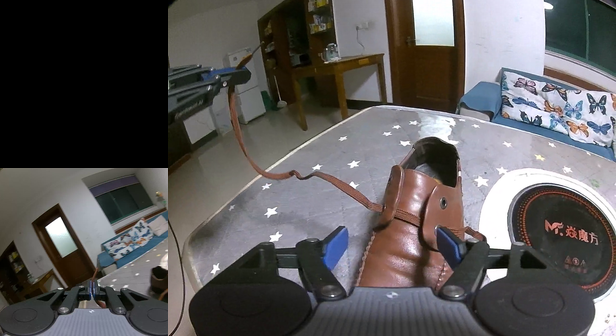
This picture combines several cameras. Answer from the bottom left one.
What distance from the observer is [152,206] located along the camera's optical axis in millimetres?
2335

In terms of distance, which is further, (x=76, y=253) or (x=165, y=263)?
(x=76, y=253)

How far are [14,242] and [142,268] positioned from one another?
300.3cm

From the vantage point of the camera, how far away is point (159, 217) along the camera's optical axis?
166.8 centimetres

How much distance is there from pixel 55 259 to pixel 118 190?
283.0cm

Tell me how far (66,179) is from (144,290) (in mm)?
2667

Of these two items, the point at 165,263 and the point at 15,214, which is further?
the point at 15,214

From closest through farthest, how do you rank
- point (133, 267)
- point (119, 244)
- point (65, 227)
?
point (133, 267) < point (119, 244) < point (65, 227)

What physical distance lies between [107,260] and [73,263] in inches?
49.13

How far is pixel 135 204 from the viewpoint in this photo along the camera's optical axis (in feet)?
8.301

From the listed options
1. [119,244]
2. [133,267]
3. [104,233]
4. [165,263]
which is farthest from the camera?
[104,233]

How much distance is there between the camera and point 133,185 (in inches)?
94.08

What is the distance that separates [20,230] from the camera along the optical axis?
219.4 centimetres

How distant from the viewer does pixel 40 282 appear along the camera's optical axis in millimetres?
1557

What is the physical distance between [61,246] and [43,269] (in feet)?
2.464

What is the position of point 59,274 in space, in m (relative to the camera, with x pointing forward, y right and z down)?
(2.282, -0.609, 0.551)

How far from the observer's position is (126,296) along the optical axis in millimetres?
74

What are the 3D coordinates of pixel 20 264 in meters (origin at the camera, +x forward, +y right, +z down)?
(2.526, -2.014, 0.347)

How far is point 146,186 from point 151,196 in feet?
1.213

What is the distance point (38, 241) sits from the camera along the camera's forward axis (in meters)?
2.216

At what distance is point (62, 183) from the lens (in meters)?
1.939

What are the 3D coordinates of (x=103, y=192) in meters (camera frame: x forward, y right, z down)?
(2.522, 0.551, -1.845)
